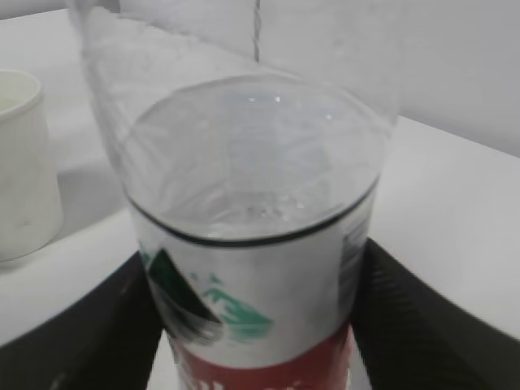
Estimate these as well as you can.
<question>Does the cup located at x=31, y=211 lie closer than 0.3 meters to the tips of the claw? Return JSON.</question>
<answer>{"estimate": true}</answer>
